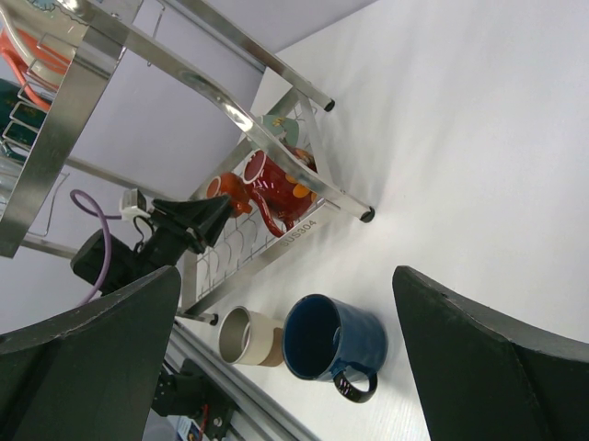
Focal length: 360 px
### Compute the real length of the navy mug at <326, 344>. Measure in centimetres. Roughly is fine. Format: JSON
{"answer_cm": 11}

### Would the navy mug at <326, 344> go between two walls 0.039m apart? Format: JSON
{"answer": false}

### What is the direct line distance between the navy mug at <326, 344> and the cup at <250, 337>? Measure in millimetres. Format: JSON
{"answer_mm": 97}

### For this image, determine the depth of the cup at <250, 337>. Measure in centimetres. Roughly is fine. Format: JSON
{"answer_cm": 46}

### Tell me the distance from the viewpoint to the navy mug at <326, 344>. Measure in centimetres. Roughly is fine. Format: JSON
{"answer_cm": 44}

